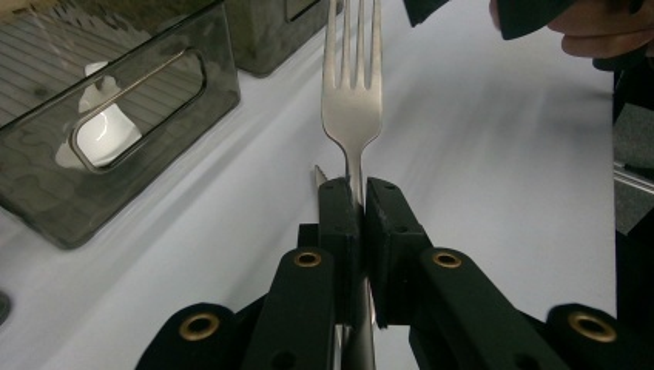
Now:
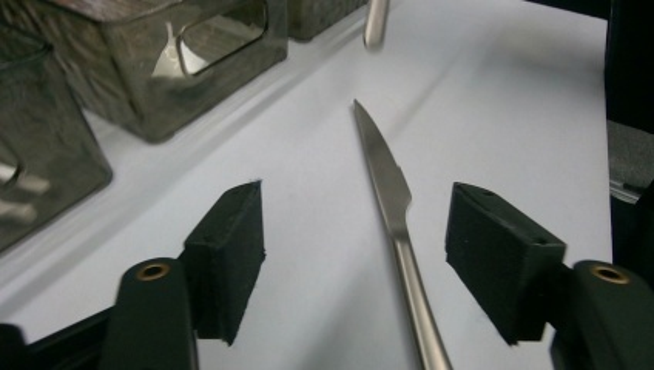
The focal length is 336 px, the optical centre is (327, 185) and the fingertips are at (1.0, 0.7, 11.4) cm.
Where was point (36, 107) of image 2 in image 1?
out of view
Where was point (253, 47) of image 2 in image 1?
[191, 105]
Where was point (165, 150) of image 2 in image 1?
[83, 257]
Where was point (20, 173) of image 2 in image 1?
out of view
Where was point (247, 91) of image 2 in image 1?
[189, 157]
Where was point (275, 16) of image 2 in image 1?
[219, 57]
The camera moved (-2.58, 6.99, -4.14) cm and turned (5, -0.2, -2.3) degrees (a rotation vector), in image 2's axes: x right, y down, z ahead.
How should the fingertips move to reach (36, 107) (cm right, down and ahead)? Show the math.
Same point in image 1: out of view, so can't triangulate
Depth ≈ 14.1 cm
Right of the camera ≈ -12.4 cm
Down from the camera ≈ -3.3 cm
From the fingertips = (right, down, depth) - fingertips = (-12.4, -3.3, 14.1) - (1.0, 0.7, 11.4) = (-13.4, -4.0, 2.7) cm
If I closed now, would that point be between the fingertips? no
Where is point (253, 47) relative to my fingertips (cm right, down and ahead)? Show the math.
Same point in image 1: (191, 105)
Lens distortion: small
Corrected for the turn = (191, 105) rotated by (-5, 0.2, 2.3) degrees = (197, 130)
Shift in y = 130 - 47 = 83 px
Pixels from centre = 130 - 185 = -55 px
Depth = (focal length · move down - pixels from centre · move ahead) / shift = (336 · 6.99 - (-55) · (-4.14)) / 83 = (2348.64 - 227.7) / 83 = 2120.94 / 83 = 25.6 cm
Right of the camera = (x - centre x) · depth / focal length = (253 - 327) · 25.6 / 336 = -5.6 cm
Down from the camera = (y - centre y) · depth / focal length = (47 - 185) · 25.6 / 336 = -10.5 cm
From the fingertips = (right, down, depth) - fingertips = (-5.6, -10.5, 25.6) - (1.0, 0.7, 11.4) = (-6.6, -11.2, 14.2) cm
If I closed now, would that point be between the fingertips? no
